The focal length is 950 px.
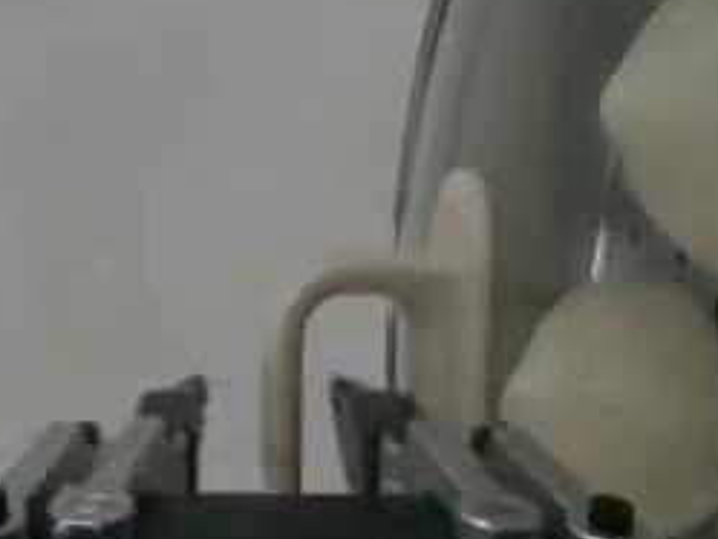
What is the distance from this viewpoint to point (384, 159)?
1.811 feet

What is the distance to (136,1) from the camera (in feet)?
1.68

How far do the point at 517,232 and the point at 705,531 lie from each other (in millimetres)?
100

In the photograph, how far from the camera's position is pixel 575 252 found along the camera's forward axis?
0.31 metres

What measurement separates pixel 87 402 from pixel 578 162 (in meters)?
0.34

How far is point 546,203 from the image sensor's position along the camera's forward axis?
1.012 feet

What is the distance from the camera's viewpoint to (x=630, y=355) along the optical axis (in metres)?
0.28

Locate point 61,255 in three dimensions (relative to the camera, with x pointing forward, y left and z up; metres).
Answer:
(0.524, 0.169, 0.008)

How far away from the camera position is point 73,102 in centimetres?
51.4

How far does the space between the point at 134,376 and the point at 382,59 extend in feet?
0.76

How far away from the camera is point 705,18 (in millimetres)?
222

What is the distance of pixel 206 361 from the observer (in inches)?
21.48

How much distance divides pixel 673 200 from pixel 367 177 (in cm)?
32.4

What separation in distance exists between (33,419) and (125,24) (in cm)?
23.1

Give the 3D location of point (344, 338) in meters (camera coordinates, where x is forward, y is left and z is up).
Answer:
(0.559, 0.011, -0.039)

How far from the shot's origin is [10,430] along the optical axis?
0.53 metres

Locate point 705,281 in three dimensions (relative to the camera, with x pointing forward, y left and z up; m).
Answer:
(0.294, -0.100, -0.002)
